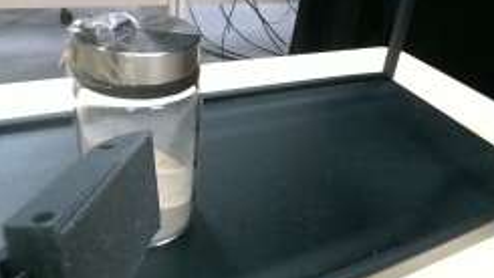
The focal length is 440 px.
Input: the brushed steel lid at column 132, row 57 broader than 0.04 m
A) No
B) Yes
Output: B
Input: How far does the camera sit from the brushed steel lid at column 132, row 57?
A) 0.170 m
B) 0.319 m
C) 0.598 m
Output: A
